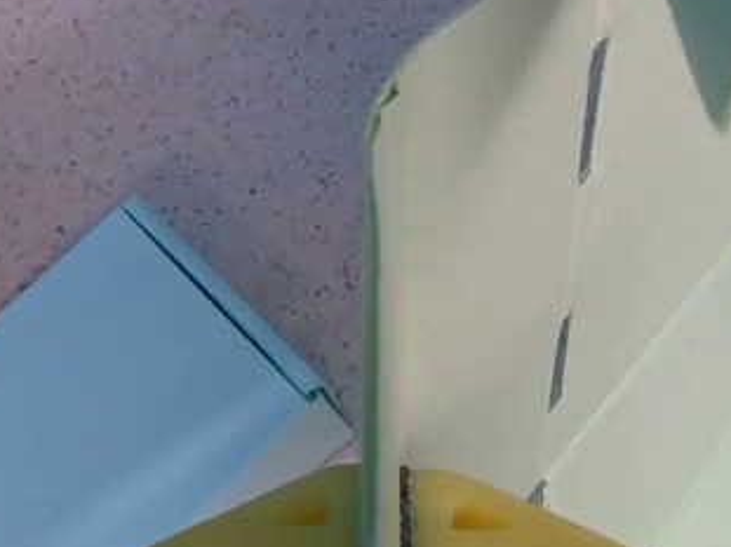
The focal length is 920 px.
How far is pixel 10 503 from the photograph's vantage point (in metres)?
0.288

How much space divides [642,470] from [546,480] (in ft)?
0.155

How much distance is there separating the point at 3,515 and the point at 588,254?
8.63 inches

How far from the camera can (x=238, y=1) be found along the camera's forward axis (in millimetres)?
396

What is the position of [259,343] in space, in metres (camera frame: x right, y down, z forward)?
(-0.033, 0.022, 0.293)

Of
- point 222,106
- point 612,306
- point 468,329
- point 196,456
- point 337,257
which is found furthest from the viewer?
point 222,106

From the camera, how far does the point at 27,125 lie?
1.279 ft

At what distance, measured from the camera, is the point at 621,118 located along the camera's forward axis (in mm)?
133

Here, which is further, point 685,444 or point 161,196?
point 161,196

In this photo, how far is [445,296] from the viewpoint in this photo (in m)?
0.111

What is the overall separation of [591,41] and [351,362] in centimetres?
22.3

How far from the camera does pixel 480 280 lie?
0.381 feet

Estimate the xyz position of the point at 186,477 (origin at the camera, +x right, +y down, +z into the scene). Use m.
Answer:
(-0.054, 0.061, 0.282)

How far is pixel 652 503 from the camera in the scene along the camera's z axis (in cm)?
21.0

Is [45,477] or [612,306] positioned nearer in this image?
[612,306]

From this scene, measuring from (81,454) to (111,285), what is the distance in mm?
55

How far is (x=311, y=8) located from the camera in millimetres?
388

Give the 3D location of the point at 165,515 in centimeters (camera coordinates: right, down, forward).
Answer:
(-5.9, 7.1, 28.0)

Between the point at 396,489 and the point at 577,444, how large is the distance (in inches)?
3.51

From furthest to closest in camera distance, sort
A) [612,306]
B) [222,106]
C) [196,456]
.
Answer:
[222,106] > [196,456] > [612,306]

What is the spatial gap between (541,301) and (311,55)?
27.0 centimetres

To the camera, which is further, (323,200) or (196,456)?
(323,200)

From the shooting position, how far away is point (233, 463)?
11.09 inches
